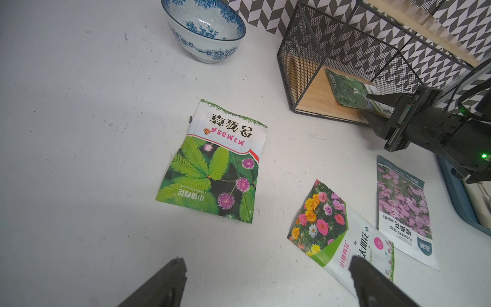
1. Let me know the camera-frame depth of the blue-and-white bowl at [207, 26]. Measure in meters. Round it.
0.30 meters or so.
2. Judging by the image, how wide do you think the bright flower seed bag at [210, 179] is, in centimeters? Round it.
10 centimeters
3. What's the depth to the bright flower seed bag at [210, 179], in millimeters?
That's 207 millimeters.
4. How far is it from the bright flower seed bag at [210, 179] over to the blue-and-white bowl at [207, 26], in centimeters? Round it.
About 26 centimeters.
